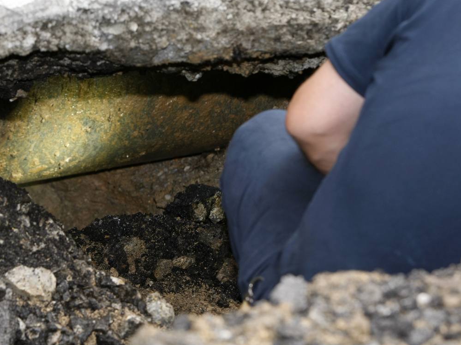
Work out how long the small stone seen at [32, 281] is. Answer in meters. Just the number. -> 0.11
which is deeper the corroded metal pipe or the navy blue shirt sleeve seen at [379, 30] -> corroded metal pipe
